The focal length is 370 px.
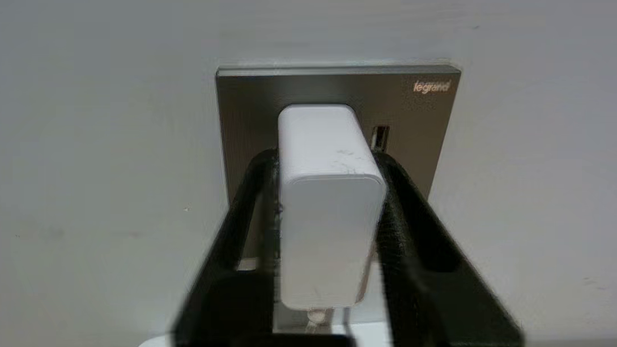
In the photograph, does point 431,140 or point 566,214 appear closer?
point 431,140

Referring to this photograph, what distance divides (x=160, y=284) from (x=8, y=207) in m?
0.08

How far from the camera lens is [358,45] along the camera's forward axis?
0.14 metres

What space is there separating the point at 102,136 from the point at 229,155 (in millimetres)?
52

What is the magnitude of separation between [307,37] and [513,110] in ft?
0.30

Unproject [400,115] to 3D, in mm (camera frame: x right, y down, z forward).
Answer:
(36, -23, 144)

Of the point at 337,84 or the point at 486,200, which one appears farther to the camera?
the point at 486,200

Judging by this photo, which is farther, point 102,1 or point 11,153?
point 11,153

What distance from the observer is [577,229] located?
198mm

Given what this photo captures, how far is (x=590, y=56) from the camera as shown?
14.7 centimetres

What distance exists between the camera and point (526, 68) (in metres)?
0.15

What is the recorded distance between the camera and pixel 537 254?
0.20 meters

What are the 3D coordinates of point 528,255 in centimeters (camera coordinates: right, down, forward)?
(12.1, 4.5, 20.5)

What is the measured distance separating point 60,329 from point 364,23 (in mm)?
231

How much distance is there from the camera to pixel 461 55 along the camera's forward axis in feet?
0.46

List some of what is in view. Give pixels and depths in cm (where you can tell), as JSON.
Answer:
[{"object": "white adapter", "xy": [326, 193]}, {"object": "grey wall socket", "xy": [422, 109], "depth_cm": 14.4}]

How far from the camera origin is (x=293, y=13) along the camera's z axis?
12.8 centimetres

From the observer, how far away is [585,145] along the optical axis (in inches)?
6.66
